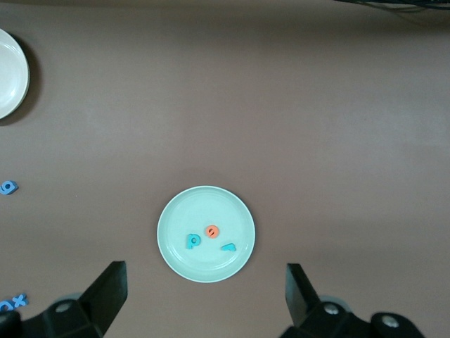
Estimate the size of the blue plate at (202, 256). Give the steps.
True size ≈ 19.9 cm
Edges: (162, 212), (250, 256)
Size in pixels = sqrt((250 - 162)^2 + (256 - 212)^2) = 98 px
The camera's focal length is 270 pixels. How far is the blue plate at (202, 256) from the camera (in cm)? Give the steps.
Distance from the camera = focal length * true size / size in pixels = 270 * 19.9 / 98 = 54.8 cm
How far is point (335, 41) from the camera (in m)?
0.56
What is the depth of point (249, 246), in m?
0.55
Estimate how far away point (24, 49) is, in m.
0.57
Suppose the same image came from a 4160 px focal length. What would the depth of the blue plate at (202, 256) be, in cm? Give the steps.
Distance from the camera = focal length * true size / size in pixels = 4160 * 19.9 / 98 = 844.7 cm
